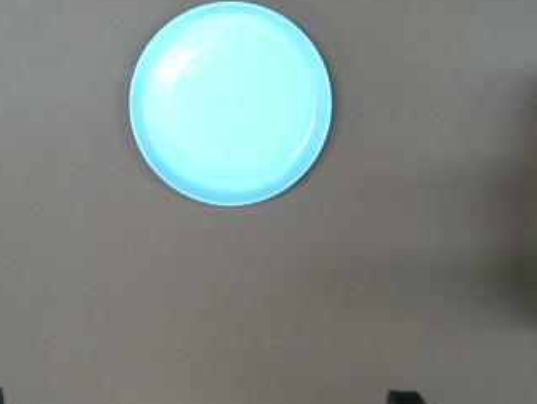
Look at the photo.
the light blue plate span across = 18.5 cm
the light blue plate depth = 60.5 cm
